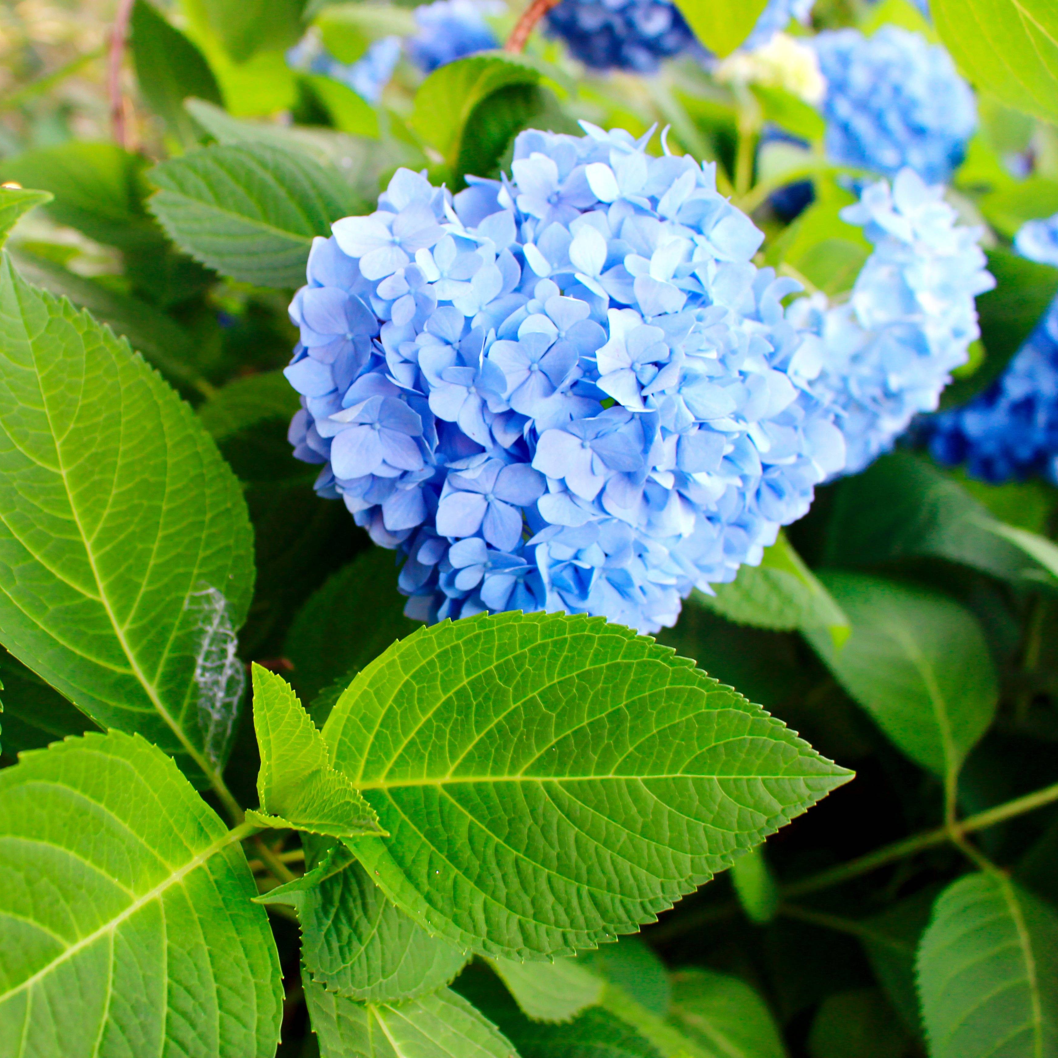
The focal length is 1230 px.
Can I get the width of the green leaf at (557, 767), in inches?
3.2 in, roughly.
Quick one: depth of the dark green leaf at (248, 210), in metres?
Somewhere near 0.392 m.
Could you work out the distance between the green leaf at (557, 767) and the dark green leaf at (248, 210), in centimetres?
Straight line: 20.3 cm.
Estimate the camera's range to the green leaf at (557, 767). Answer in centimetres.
29.4 cm, roughly.
